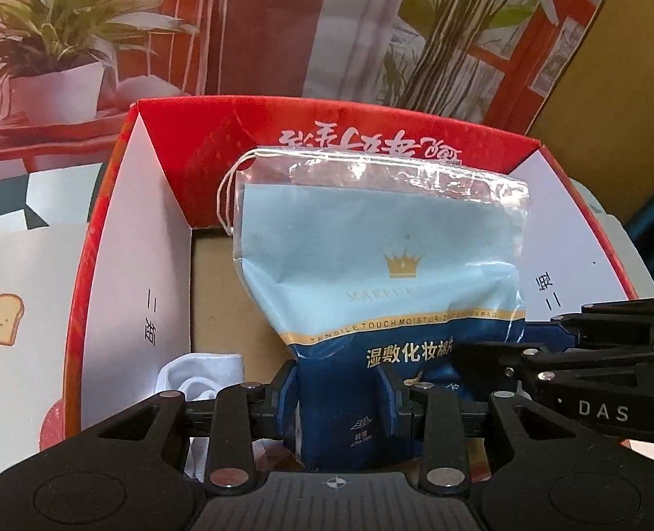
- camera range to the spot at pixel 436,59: 407 mm
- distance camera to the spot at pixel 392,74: 421 mm
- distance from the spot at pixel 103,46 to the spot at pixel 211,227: 280 mm
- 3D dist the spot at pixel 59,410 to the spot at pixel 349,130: 261 mm
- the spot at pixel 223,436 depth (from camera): 71 mm
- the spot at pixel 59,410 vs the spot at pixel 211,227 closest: The spot at pixel 59,410
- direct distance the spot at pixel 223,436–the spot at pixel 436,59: 482 mm
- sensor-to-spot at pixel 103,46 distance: 301 mm
